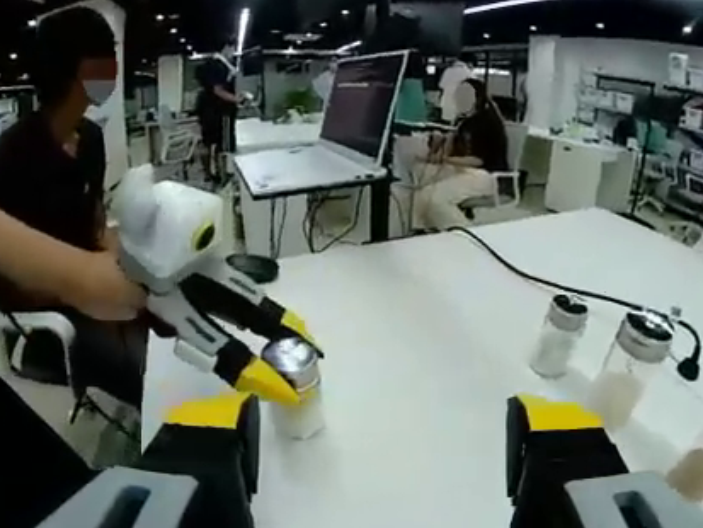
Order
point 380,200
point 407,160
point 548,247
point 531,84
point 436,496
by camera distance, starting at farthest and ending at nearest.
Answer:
point 531,84 > point 407,160 > point 380,200 > point 548,247 > point 436,496

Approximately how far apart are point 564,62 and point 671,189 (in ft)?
9.973

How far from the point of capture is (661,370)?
0.317 metres

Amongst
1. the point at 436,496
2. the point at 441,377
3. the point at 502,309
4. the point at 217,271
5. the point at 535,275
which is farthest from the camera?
the point at 535,275

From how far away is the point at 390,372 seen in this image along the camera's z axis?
37.5 cm

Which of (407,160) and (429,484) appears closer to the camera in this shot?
(429,484)

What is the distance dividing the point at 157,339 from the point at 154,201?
26.8 centimetres

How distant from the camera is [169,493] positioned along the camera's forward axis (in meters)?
0.055

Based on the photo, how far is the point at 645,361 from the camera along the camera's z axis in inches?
8.49

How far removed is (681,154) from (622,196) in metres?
1.337

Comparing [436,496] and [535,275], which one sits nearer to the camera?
[436,496]

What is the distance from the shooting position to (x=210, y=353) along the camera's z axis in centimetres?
23.0

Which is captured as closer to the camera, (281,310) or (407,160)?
(281,310)

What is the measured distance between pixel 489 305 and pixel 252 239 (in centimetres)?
182.6

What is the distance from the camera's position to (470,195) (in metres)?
2.063

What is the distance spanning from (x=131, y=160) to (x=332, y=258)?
5.502m

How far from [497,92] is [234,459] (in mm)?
7088

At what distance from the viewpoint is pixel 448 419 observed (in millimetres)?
312

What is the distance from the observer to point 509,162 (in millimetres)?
2139

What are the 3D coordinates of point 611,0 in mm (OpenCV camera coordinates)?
(3511, -3565, 2905)

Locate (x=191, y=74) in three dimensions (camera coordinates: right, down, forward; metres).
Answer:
(-2.633, -2.960, 4.755)

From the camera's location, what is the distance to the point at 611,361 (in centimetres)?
25.1

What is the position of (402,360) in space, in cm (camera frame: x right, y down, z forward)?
(5.6, 10.9, 39.2)
